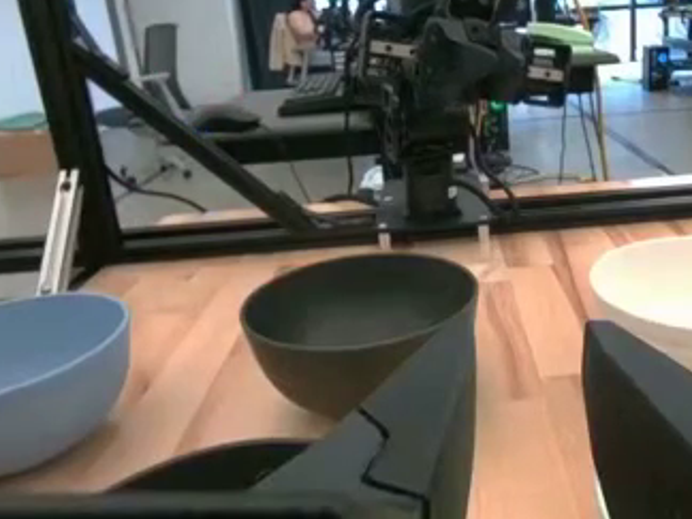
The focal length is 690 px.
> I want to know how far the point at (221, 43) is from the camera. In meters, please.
5.278 m
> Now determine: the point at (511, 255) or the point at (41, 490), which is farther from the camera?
The point at (511, 255)
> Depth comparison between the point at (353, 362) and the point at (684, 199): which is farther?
The point at (684, 199)
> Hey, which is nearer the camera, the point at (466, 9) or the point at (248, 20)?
The point at (466, 9)
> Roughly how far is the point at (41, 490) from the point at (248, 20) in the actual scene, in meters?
4.948 m
